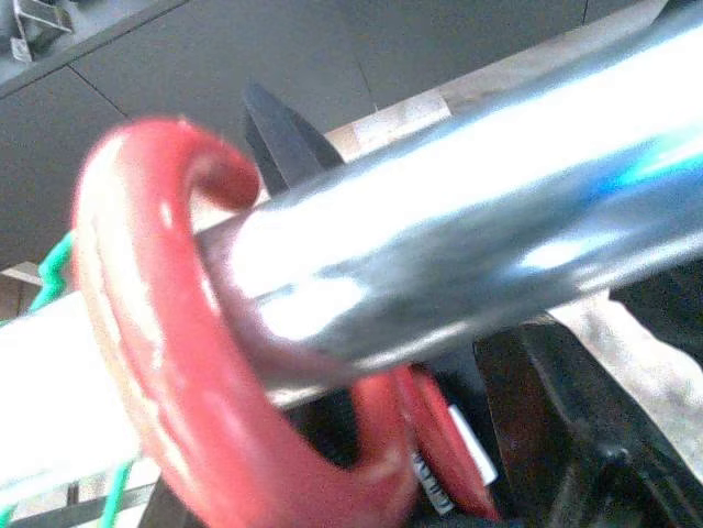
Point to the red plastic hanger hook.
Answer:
[165,329]

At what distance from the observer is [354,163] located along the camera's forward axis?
51mm

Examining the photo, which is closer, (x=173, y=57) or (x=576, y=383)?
(x=576, y=383)

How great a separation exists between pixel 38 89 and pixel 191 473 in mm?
799

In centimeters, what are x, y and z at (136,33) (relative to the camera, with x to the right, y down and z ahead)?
(-29.5, -31.3, 60.1)

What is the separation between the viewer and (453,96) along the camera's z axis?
3.389 ft

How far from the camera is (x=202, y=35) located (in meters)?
0.619

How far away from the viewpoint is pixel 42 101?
0.665m

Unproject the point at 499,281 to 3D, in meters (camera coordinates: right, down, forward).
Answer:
(0.014, 0.002, 0.045)

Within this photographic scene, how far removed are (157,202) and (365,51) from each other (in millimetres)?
731

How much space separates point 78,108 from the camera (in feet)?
2.251

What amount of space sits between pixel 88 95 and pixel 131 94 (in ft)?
0.196

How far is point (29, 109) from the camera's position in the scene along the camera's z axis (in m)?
0.671

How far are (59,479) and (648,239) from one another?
8.2 cm

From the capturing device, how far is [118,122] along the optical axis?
0.722m

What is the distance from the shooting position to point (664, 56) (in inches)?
1.84

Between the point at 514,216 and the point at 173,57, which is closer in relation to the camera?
the point at 514,216

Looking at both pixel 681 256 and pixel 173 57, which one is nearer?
pixel 681 256
